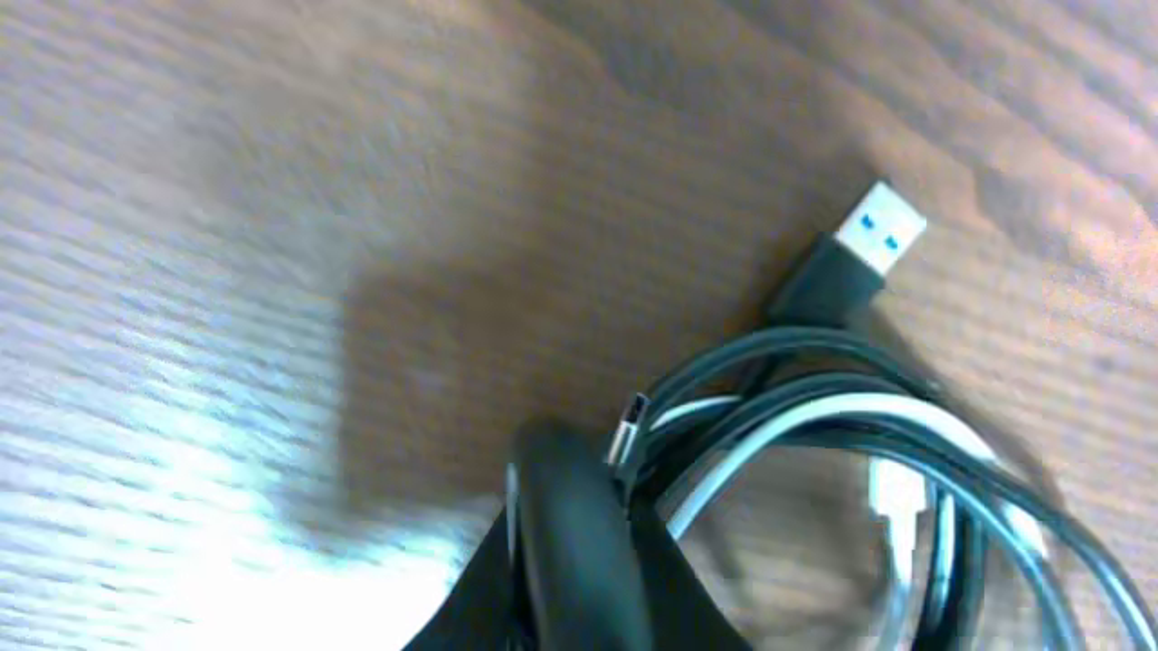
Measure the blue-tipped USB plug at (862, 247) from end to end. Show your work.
Physical size ≈ 3.3 cm
Edge pixels: (800, 324), (902, 199)
Size in pixels = √((902 − 800)² + (324 − 199)²) = 161 px
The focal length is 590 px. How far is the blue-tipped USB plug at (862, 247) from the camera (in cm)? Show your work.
Depth = focal length × physical size ÷ size in pixels = 590 × 3.3 ÷ 161 = 12.1 cm
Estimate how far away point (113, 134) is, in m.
0.087
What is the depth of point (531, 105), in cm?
9.9
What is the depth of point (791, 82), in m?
0.108
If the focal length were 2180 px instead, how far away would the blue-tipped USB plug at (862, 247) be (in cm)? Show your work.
Depth = focal length × physical size ÷ size in pixels = 2180 × 3.3 ÷ 161 = 44.7 cm
